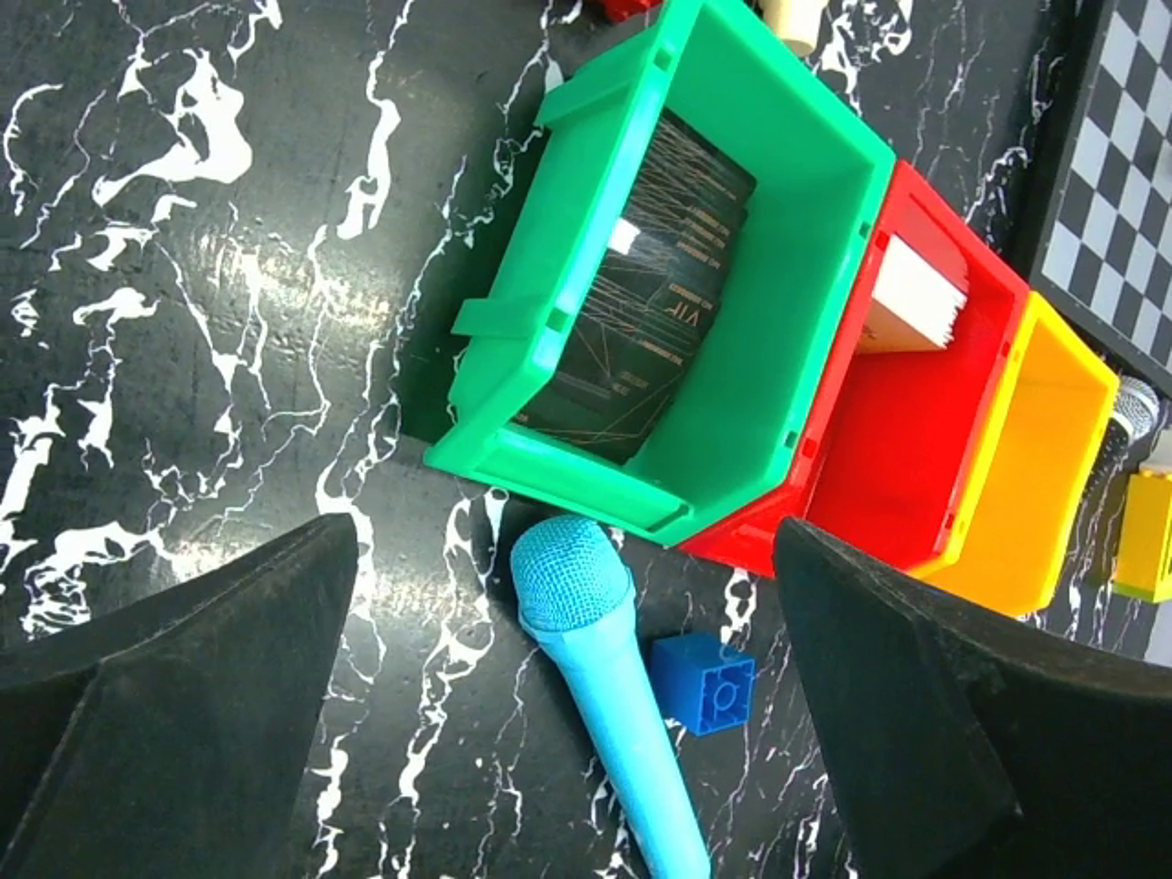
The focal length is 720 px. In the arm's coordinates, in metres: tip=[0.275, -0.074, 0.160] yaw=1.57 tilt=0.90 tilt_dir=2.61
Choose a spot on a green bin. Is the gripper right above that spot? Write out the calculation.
Green bin: at (586, 480)
Spot straight below the gripper: (360, 448)
Error right in the image ≈ 0.073 m
Error up in the image ≈ -0.012 m
Image right, in the arm's axes = (cos(yaw), sin(yaw)) = (cos(1.57), sin(1.57)) = (0.001, 1.000)
Image up, in the arm's axes = (-sin(yaw), cos(yaw)) = (-1.000, 0.001)
Move = error right · image right + error up · image up = 0.073 · (0.001, 1.000) + (-0.012) · (-1.000, 0.001) = (0.012, 0.073) m
New position = tip + move = (0.275, -0.074) + (0.012, 0.073) = (0.287, -0.001) m
Length of the move = √(0.012² + 0.073²) = 0.074 m
Lined up (within 0.02 m)? 0.074 ≥ 0.02, so no
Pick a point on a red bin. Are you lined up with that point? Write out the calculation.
Red bin: at (898, 422)
Spot straight below the gripper: (360, 448)
Error right in the image ≈ 0.264 m
Error up in the image ≈ 0.001 m
Image right, in the arm's axes = (cos(yaw), sin(yaw)) = (cos(1.57), sin(1.57)) = (0.001, 1.000)
Image up, in the arm's axes = (-sin(yaw), cos(yaw)) = (-1.000, 0.001)
Move = error right · image right + error up · image up = 0.264 · (0.001, 1.000) + 0.001 · (-1.000, 0.001) = (-0.001, 0.264) m
New position = tip + move = (0.275, -0.074) + (-0.001, 0.264) = (0.274, 0.190) m
Length of the move = √((-0.001)² + 0.264²) = 0.264 m
Lined up (within 0.02 m)? 0.264 ≥ 0.02, so no
